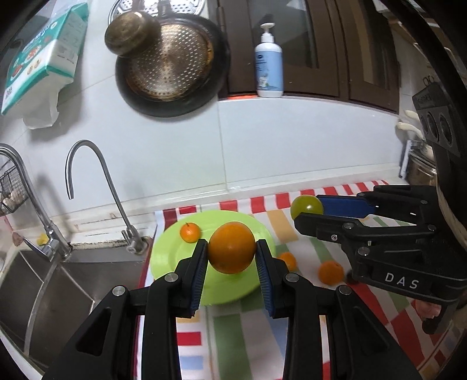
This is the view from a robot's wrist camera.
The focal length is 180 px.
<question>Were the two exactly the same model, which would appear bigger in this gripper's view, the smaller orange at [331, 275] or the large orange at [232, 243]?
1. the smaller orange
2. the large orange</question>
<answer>2. the large orange</answer>
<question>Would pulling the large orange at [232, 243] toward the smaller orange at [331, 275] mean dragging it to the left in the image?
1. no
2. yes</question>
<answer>1. no</answer>
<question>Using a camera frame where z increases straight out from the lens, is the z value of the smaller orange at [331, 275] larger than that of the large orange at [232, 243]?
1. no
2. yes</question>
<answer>2. yes</answer>
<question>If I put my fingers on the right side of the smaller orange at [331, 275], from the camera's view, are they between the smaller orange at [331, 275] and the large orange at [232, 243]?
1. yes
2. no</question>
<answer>2. no</answer>
